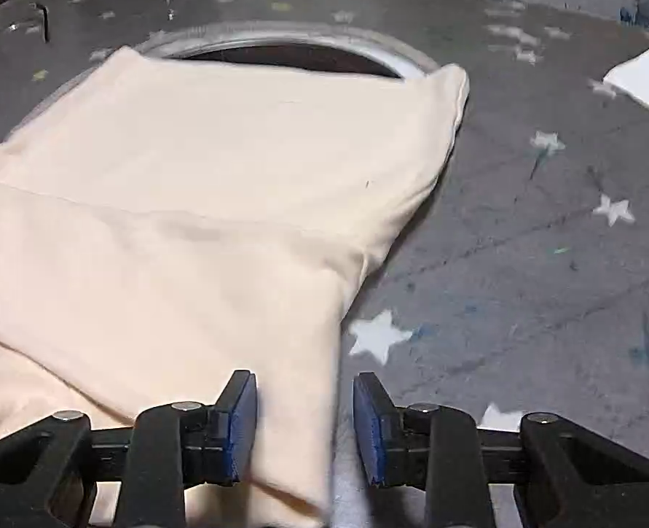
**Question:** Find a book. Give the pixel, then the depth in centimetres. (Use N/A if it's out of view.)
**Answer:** N/A

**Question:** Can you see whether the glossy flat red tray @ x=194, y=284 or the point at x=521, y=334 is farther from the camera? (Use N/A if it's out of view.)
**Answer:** N/A

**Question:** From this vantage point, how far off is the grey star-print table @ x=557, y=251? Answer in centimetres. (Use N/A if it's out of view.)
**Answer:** 23.6 centimetres.

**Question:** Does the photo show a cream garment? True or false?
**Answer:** True.

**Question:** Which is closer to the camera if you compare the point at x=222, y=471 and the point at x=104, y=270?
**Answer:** The point at x=222, y=471.

